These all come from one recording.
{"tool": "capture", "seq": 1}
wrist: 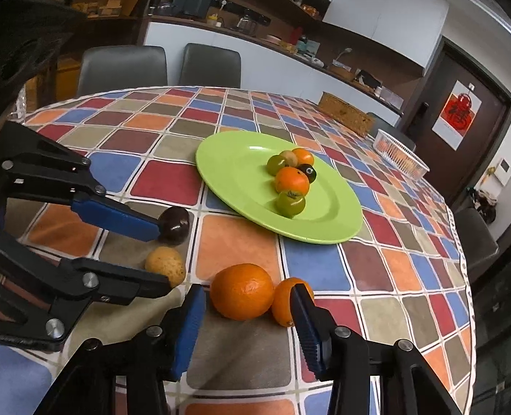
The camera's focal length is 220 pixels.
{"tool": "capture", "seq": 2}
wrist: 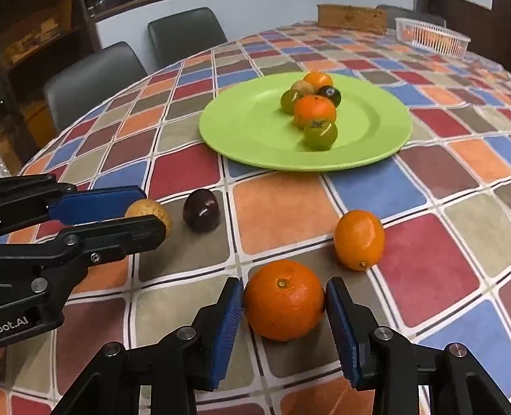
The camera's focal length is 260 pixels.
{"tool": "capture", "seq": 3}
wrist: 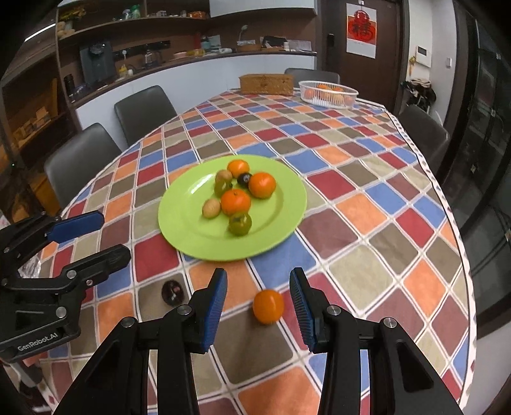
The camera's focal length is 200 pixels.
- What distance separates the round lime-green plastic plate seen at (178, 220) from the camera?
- 261 mm
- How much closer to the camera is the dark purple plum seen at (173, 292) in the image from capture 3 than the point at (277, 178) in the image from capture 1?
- 62 mm
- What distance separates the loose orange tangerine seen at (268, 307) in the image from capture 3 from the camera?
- 166 mm
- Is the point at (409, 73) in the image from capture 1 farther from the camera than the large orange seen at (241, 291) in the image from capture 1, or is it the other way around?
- the point at (409, 73) in the image from capture 1
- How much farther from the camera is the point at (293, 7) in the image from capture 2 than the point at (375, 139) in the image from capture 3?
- 1059 mm
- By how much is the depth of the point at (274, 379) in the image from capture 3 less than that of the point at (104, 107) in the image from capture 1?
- 185 mm
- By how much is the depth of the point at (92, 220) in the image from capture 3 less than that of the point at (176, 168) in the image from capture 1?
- 110 mm
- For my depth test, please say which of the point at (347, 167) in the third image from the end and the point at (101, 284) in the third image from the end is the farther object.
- the point at (347, 167) in the third image from the end
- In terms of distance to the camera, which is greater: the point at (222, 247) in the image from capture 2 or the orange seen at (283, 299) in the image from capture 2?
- the point at (222, 247) in the image from capture 2
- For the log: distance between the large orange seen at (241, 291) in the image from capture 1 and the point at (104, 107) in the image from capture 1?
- 420 mm
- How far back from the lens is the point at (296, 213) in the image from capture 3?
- 249 mm
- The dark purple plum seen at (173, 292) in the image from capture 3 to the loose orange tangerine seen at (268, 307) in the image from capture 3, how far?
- 100 mm
